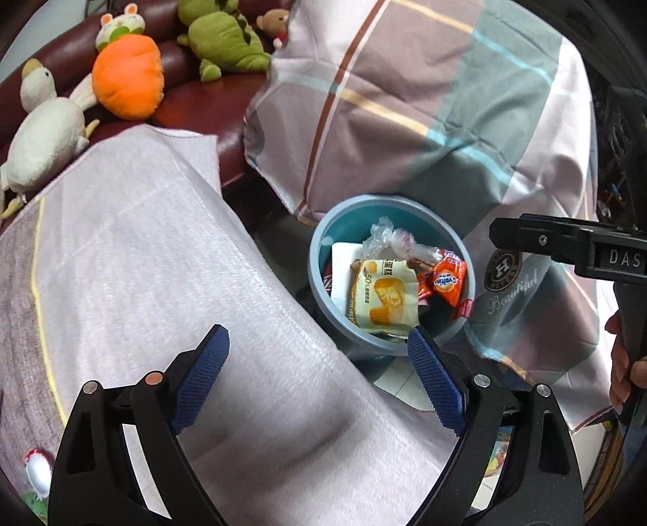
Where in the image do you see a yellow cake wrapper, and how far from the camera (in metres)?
[384, 295], 0.306 metres

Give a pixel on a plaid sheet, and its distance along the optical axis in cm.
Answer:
(425, 101), 25.7 cm

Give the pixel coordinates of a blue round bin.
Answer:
(323, 259)

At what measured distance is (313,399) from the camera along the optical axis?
0.514ft

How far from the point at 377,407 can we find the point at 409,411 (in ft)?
0.450

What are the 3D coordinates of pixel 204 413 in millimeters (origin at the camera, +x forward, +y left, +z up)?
(140, 79, -106)

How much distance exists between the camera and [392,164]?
0.307 metres

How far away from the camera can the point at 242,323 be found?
0.179 meters

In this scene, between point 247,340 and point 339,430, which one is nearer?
point 339,430

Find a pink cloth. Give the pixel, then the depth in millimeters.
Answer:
[141, 263], 190 millimeters

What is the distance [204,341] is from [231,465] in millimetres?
113

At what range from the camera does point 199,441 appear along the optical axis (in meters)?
0.128

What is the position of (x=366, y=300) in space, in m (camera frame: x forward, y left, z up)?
(0.311, -0.064, -0.048)

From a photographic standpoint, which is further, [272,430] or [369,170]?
[369,170]

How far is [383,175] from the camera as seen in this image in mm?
322

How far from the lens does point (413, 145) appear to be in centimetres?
27.8

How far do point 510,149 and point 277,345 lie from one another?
35.6 cm

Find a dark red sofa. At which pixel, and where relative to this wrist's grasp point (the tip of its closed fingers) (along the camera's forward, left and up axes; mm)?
(201,105), offset (365, 295, 440)

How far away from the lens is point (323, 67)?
242 mm

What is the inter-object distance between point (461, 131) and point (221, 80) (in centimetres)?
69.6

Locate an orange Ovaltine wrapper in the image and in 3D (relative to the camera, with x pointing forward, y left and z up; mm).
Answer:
(445, 281), at (306, -175, -24)

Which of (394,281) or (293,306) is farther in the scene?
(394,281)

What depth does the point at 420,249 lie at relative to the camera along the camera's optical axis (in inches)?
11.80
